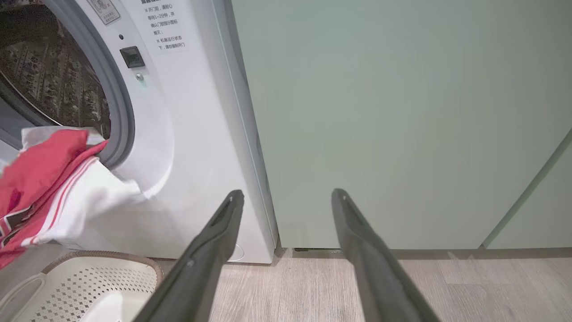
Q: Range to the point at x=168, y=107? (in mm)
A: 287 millimeters.
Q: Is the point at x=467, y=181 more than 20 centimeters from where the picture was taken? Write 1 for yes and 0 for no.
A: 1
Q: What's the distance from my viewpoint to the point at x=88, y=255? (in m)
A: 0.479 meters, roughly.
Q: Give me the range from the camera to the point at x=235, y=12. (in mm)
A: The camera is 223 millimeters from the point at x=235, y=12.
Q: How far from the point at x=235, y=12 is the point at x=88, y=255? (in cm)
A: 58.5 centimeters
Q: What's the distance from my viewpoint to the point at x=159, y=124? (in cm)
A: I'd estimate 32.5 centimeters.
